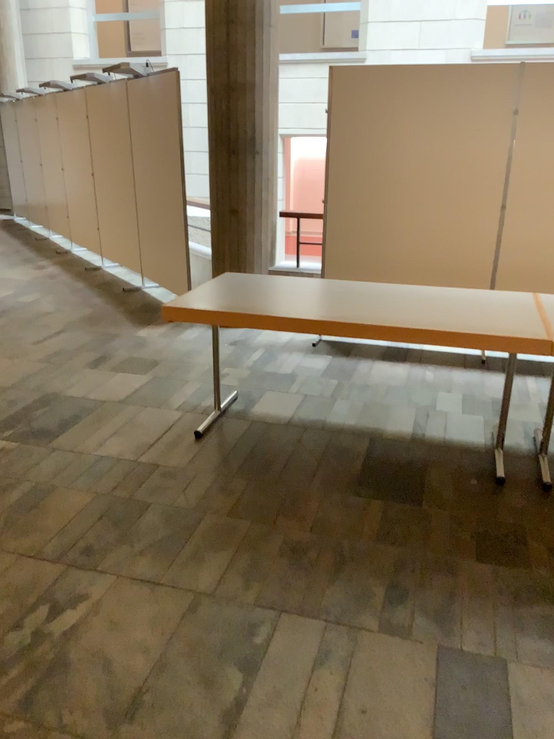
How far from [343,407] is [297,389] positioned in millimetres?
364

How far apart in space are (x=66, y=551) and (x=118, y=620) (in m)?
0.45

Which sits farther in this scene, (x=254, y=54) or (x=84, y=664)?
(x=254, y=54)

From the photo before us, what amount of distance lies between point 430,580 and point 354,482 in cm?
70

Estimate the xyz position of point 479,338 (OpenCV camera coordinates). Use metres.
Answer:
(0.82, -0.12, 2.51)

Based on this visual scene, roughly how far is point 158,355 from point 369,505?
2.26 metres

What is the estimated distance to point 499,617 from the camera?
2.05 m

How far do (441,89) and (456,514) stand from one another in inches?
112

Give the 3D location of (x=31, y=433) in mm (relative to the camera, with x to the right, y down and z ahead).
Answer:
(-1304, 347, 3264)

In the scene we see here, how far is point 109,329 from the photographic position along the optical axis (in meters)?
4.94

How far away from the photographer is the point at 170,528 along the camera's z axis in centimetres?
249

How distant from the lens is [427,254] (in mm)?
4391

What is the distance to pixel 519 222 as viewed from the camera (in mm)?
4168

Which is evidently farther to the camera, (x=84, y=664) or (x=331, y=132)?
(x=331, y=132)

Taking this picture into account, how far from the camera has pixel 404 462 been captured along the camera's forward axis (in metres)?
3.02

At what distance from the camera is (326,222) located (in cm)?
454

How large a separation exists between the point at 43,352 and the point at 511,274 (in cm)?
334

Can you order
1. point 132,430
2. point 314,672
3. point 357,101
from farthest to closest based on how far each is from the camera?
point 357,101 > point 132,430 > point 314,672

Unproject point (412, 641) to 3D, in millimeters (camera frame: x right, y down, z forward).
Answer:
(425, 864, 1949)

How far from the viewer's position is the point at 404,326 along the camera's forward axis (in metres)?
2.62

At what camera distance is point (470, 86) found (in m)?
3.99

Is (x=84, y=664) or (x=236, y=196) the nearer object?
(x=84, y=664)

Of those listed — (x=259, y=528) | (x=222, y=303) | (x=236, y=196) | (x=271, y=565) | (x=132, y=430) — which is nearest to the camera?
(x=271, y=565)
